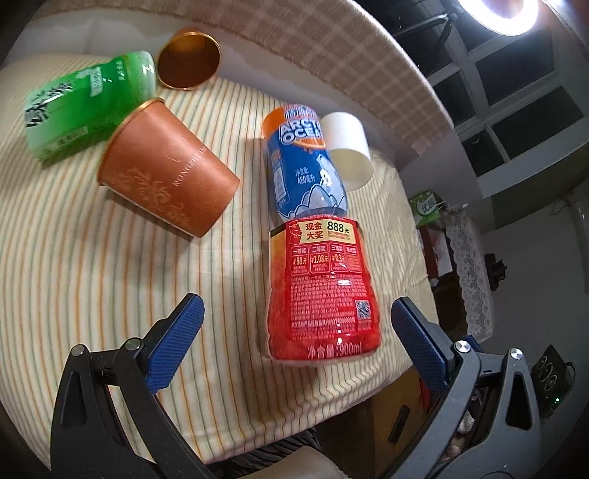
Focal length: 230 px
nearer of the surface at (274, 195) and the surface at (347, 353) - The surface at (347, 353)
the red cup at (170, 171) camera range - 10.9 centimetres
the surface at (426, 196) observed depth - 73.6 centimetres
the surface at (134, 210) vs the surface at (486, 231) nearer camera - The surface at (134, 210)
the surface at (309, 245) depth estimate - 14.4 centimetres
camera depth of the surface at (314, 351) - 11.2 centimetres
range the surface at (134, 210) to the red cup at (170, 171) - 5.8 centimetres
